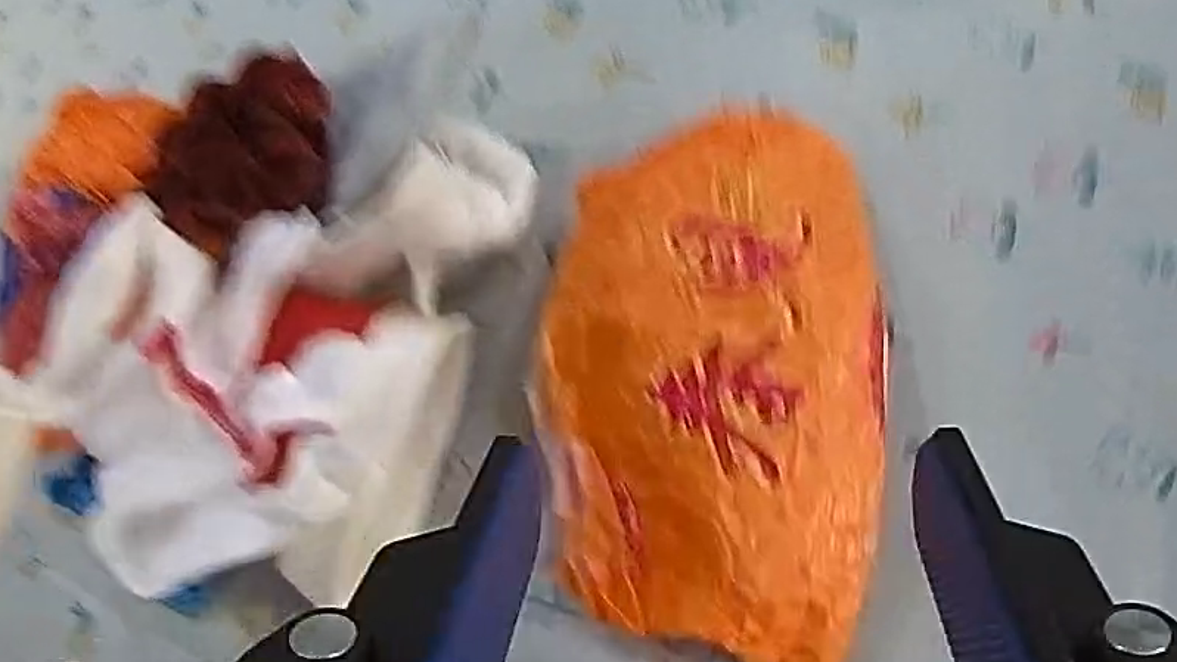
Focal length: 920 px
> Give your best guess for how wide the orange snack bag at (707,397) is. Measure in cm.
8.0
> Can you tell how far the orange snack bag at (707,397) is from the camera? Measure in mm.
194
